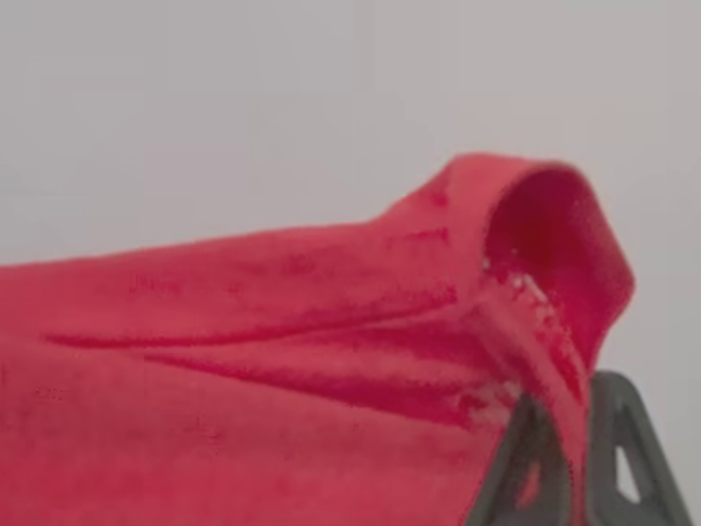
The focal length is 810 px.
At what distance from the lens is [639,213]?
0.36 m

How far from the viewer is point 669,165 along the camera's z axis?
13.65 inches

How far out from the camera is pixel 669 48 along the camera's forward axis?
0.33 meters

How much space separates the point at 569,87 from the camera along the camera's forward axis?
0.35 meters

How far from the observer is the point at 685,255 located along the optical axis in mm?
358
